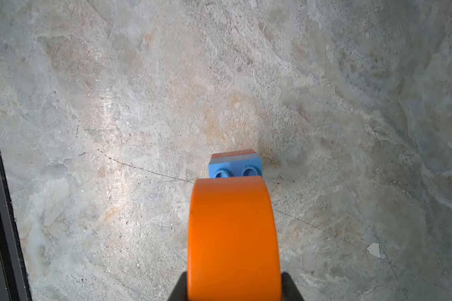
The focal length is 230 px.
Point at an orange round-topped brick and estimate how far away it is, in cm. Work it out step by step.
Position in the image: (233, 244)
Opposite edges: (187, 262), (278, 257)
Span in pixels = √((278 − 187)² + (262 − 257)²) = 91 px
Actual span ≈ 3.1 cm
Depth = focal length × actual span ÷ span in pixels = 230 × 3.1 ÷ 91 = 7.8 cm
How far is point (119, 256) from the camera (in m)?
0.26
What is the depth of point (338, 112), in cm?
25.8
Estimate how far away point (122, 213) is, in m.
0.25
